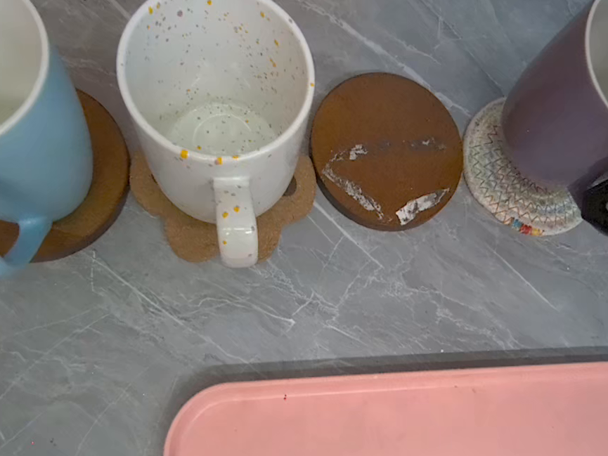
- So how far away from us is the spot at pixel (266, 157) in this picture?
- Close to 0.224 metres.
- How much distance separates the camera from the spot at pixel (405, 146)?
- Approximately 0.334 metres.
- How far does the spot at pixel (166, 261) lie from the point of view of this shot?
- 0.300 metres.
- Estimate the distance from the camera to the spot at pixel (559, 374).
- The depth is 0.301 metres.
